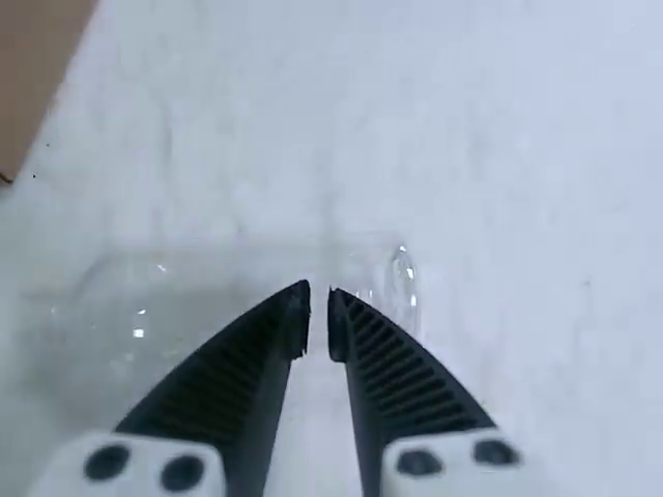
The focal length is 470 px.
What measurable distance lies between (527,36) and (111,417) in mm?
269

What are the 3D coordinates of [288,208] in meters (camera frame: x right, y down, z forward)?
(-0.022, -0.017, 0.202)

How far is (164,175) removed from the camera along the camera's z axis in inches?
7.84

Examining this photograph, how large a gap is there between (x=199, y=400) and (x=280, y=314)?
0.123 ft

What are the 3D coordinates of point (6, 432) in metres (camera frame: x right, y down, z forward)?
(-0.115, 0.063, 0.160)

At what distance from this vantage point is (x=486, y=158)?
0.735ft

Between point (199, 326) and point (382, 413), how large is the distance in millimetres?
108

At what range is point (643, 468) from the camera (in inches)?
7.25

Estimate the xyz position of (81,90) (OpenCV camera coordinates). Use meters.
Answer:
(-0.114, -0.070, 0.207)

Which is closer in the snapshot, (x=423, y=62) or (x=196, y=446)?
(x=196, y=446)

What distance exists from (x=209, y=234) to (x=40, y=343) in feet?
0.236

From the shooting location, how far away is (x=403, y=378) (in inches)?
3.97

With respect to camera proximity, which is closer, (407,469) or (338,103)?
(407,469)

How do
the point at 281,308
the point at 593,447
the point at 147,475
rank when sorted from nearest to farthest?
the point at 147,475 → the point at 281,308 → the point at 593,447

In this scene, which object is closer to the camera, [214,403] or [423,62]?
[214,403]

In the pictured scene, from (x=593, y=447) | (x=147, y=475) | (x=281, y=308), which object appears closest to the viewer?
(x=147, y=475)

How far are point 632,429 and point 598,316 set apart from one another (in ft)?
0.153

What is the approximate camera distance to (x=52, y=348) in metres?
0.170

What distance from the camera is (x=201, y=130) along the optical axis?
210 millimetres

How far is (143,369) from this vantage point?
0.172 metres

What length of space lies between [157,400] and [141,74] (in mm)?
175

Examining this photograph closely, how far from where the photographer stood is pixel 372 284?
194 millimetres

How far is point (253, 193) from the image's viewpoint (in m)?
0.202
